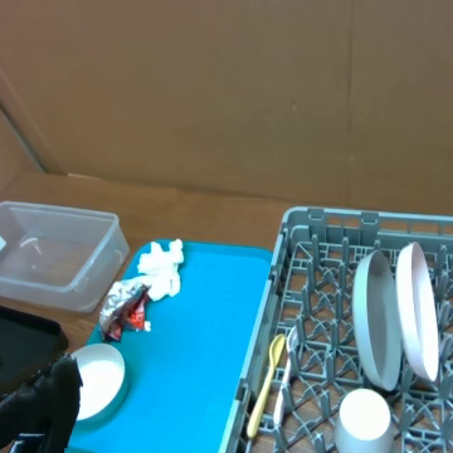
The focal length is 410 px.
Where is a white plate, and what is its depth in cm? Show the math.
Pixel: (369, 315)
Opposite edges: (368, 254), (383, 389)
Apparent size = √((383 − 368)² + (389 − 254)²) = 136 px
Physical size ≈ 17.0 cm
Distance = focal length × physical size ÷ apparent size = 410 × 17.0 ÷ 136 = 51.2 cm
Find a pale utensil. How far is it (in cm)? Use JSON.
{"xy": [277, 345], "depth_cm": 63.5}
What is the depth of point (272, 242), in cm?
83.1
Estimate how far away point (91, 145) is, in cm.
100.0
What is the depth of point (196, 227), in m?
0.895
